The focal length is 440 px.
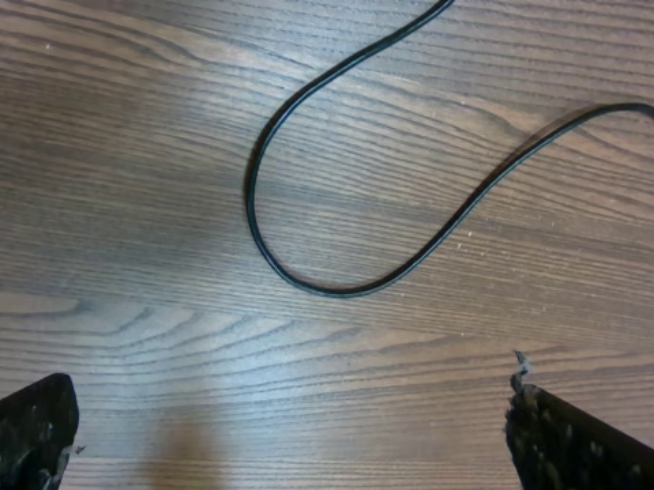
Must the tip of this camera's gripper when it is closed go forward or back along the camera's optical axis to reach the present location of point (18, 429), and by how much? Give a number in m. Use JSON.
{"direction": "back", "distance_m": 0.024}

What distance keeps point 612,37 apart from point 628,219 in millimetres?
131

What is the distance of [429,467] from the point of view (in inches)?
14.90

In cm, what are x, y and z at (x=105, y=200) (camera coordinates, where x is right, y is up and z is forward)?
(-12.5, 2.5, 24.0)

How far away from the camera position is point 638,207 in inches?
13.30

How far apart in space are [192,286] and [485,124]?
0.210 meters

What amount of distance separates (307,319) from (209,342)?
67mm

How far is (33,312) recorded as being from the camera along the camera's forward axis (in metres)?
0.250

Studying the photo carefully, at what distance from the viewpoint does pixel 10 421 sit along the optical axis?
7.0 centimetres

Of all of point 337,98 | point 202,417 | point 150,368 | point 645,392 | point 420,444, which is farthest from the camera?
point 645,392

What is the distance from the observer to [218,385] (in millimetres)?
299

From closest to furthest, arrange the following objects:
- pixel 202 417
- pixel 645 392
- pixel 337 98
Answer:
pixel 337 98 < pixel 202 417 < pixel 645 392

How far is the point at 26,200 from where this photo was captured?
0.230 metres

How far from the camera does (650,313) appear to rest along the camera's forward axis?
0.380 metres

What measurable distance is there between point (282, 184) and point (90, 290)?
0.131 m

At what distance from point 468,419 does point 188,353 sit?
235 millimetres

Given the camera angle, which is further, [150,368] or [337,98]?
[150,368]

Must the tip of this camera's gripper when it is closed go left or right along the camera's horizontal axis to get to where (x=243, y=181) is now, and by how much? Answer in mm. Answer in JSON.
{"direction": "left", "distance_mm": 42}

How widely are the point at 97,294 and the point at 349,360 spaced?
174mm

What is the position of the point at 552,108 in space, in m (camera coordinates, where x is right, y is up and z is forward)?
(0.144, 0.088, 0.293)

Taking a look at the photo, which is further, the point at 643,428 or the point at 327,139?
the point at 643,428

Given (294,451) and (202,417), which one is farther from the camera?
(294,451)

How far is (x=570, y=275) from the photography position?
34.4 centimetres

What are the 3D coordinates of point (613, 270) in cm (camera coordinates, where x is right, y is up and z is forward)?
(22.0, -1.9, 35.3)

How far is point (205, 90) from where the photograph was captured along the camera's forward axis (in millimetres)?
235

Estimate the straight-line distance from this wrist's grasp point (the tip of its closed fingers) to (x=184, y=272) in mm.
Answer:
190

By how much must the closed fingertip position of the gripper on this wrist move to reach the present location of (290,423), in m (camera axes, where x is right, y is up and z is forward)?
(-0.020, -0.099, 0.231)
